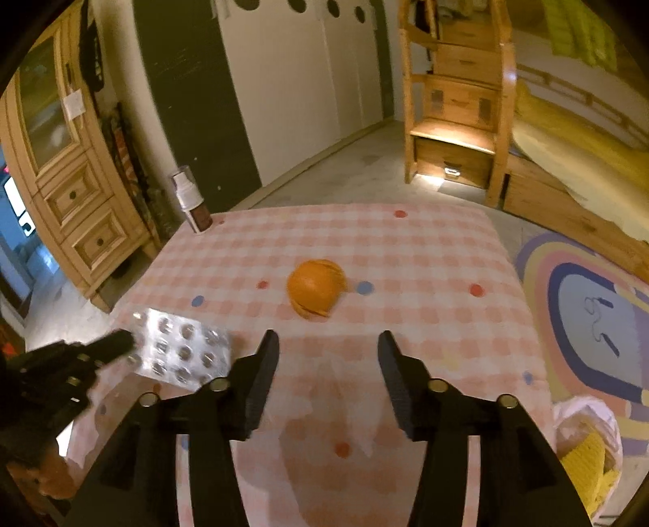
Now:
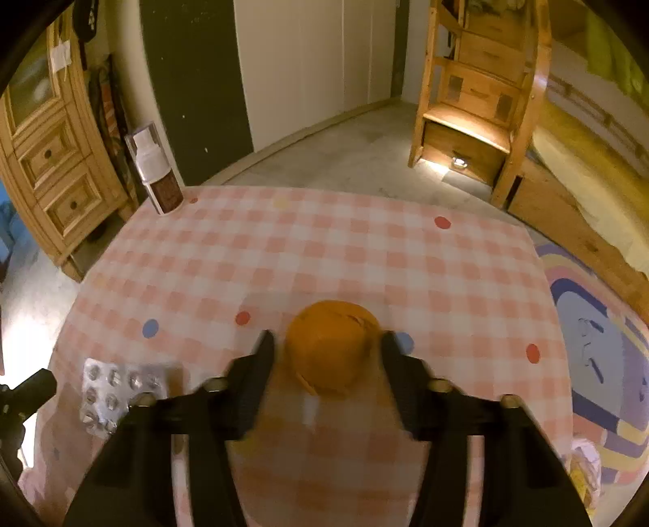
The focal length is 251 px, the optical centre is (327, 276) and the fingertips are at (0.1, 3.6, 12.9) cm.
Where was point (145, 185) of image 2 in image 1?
[184, 211]
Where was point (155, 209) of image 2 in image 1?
[193, 229]
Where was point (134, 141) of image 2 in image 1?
[174, 179]
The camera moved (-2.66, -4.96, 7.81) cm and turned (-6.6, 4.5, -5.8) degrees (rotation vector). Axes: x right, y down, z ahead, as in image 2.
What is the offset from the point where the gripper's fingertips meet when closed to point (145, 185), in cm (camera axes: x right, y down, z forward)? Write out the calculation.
Match in image 1: (184, 211)
Lens distortion: too large to triangulate
Depth by eye: about 17.7 cm
Right of the camera: about -17.1 cm
Down from the camera: about -8.5 cm
From the fingertips = (right, down, depth) - fingertips = (-17.1, -8.5, 17.7) - (0.1, 3.6, 12.9) = (-17.2, -12.1, 4.8) cm
Between the fingers? no
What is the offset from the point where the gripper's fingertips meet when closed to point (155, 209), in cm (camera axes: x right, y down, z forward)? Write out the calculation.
Match in image 1: (193, 229)
Lens distortion: too large to triangulate
Depth by eye: about 20.1 cm
Right of the camera: about -17.2 cm
Down from the camera: about -6.7 cm
From the fingertips = (right, down, depth) - fingertips = (-17.2, -6.7, 20.1) - (0.1, 3.6, 12.9) = (-17.3, -10.3, 7.2) cm
Between the fingers? no
